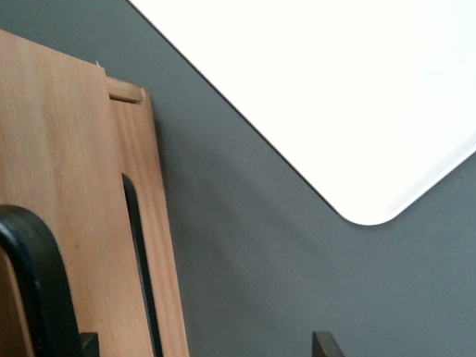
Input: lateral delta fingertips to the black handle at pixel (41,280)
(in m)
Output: left: 0.044
